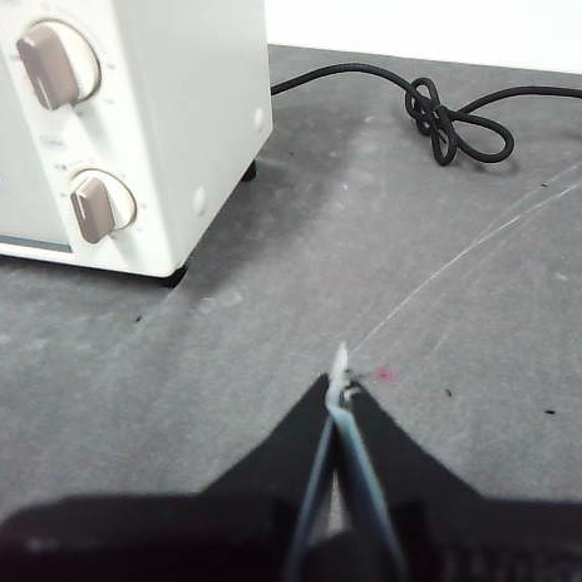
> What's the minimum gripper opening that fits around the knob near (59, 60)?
2.9 cm
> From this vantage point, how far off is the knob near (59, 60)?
25.0 cm
